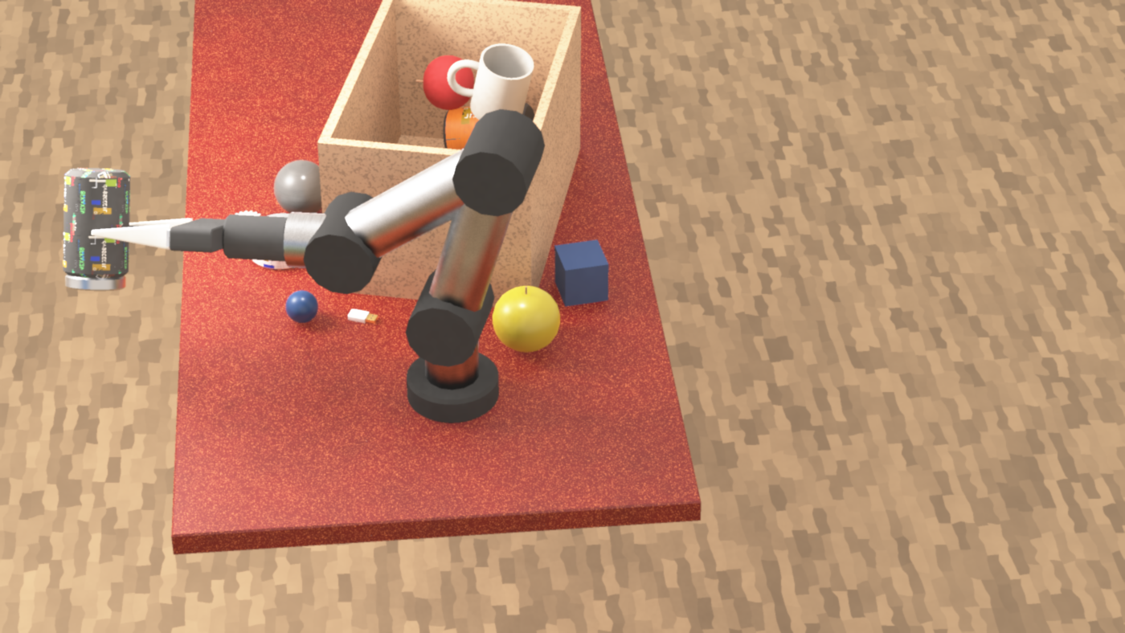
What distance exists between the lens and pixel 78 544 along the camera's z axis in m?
3.906

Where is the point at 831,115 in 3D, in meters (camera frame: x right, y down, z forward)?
(0.541, -0.405, 4.943)

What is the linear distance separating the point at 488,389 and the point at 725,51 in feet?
7.874

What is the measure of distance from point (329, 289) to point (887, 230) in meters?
1.984

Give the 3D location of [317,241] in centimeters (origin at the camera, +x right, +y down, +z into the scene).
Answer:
(-27.9, -8.6, 280.1)

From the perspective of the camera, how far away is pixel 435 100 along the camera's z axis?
319.8 cm

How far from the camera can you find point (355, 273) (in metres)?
2.817

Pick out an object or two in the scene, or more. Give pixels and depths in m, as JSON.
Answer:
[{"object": "ball", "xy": [301, 306], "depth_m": 3.007}, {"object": "mug", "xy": [497, 79], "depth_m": 3.107}]

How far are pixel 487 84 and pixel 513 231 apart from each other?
0.236m

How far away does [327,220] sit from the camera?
2.825m

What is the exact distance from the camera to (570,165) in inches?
128.87

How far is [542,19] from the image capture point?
10.603 ft

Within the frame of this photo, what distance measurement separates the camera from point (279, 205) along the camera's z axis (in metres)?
3.243

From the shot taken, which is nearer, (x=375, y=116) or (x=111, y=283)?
(x=111, y=283)

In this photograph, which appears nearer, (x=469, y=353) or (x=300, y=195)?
(x=469, y=353)

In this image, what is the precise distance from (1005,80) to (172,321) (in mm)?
1809

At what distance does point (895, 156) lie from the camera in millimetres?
4821
